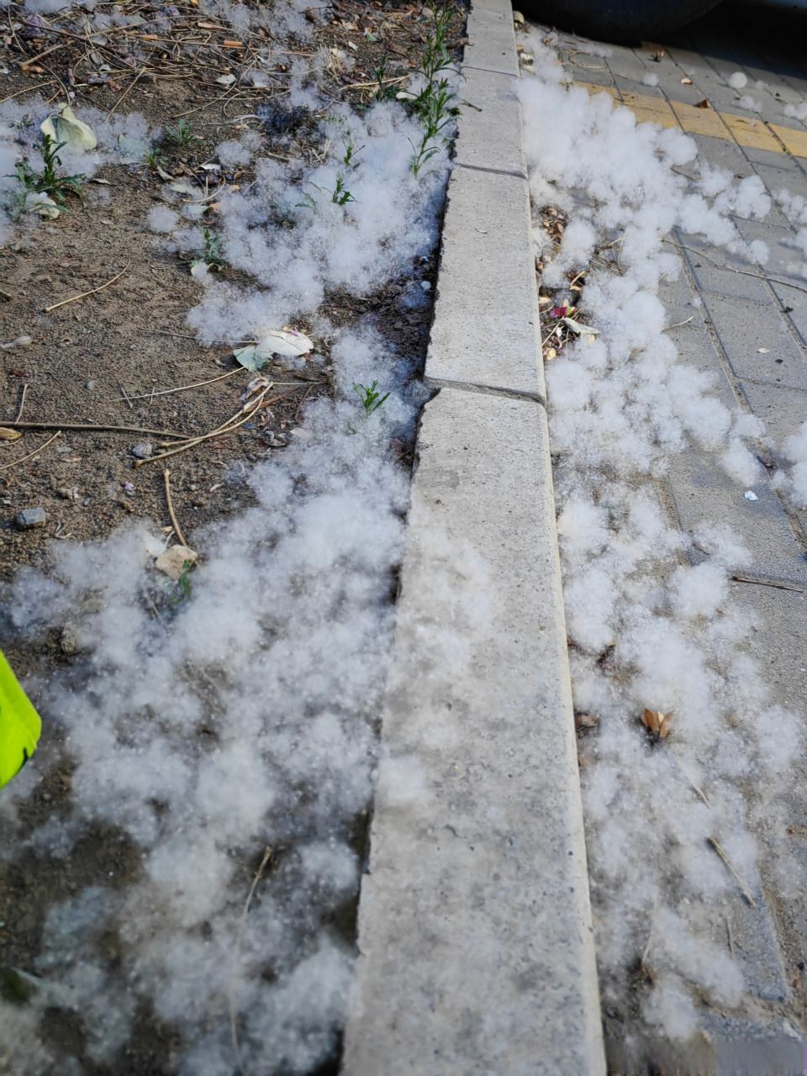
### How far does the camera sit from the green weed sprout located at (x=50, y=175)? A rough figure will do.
Close to 98 centimetres.

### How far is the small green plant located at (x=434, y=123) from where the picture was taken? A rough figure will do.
Approximately 120 centimetres.

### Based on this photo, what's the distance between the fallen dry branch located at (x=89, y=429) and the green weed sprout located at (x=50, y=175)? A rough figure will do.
Best guess: 39 centimetres.

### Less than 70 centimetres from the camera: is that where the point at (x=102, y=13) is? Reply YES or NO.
NO.

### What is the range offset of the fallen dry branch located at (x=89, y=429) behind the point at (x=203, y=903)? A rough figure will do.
Around 22 centimetres, I think.

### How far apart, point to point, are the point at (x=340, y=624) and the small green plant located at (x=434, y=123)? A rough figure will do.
Just about 84 centimetres.

